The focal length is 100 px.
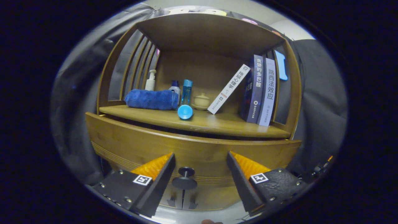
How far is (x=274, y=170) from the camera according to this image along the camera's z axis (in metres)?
0.07

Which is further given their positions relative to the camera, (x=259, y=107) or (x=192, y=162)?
(x=259, y=107)

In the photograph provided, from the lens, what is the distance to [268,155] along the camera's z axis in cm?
15.0

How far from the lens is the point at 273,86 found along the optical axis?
0.768 ft

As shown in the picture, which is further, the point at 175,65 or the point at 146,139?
the point at 175,65

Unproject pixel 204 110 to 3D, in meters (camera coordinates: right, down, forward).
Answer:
(0.012, -0.026, 0.430)

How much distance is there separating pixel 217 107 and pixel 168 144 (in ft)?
0.83

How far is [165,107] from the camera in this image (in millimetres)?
296

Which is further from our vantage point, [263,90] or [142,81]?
[142,81]

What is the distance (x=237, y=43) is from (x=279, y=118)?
637mm

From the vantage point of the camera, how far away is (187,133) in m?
0.19

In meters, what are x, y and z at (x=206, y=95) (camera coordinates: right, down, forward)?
(0.023, -0.120, 0.507)

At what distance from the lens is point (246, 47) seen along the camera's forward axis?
1.065 feet

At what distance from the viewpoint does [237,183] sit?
8.1 centimetres

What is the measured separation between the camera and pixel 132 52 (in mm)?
232

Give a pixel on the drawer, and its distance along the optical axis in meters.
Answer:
(187, 149), 0.139 meters

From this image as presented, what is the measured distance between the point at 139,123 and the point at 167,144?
0.10 m

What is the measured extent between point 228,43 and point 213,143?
1.530ft
